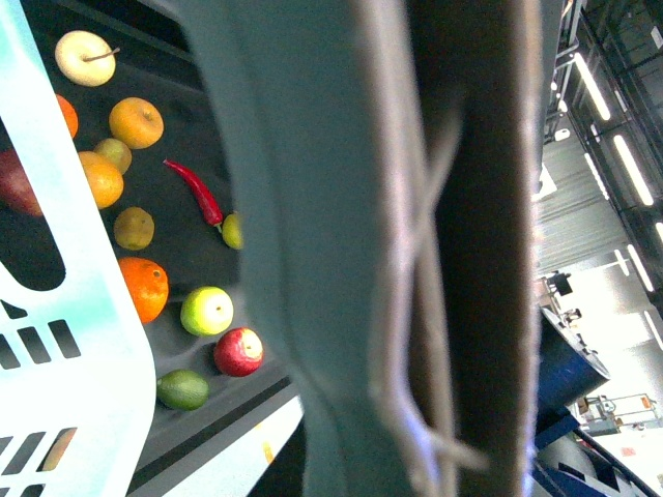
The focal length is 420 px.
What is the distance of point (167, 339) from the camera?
2.062ft

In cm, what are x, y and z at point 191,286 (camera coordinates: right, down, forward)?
(-23.8, 5.7, 70.2)

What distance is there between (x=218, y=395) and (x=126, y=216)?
31.3 cm

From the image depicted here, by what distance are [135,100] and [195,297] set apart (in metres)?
0.338

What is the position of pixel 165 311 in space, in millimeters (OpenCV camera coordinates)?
(-259, 91, 643)

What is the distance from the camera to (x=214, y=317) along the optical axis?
0.641 meters

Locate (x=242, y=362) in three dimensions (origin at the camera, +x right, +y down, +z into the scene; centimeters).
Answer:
(-14.1, 17.7, 66.2)

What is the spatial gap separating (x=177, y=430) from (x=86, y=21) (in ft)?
2.139

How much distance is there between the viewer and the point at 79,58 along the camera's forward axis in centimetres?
61.9

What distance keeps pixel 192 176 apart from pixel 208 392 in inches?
15.54

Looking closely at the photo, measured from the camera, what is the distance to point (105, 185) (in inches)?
21.76

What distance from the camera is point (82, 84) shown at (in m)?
0.646

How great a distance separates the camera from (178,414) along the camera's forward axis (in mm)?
594

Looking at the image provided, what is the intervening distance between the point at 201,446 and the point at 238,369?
12.3 cm

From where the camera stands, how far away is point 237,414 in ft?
2.218

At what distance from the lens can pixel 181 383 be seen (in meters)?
0.568

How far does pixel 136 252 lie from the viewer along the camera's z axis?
636 mm
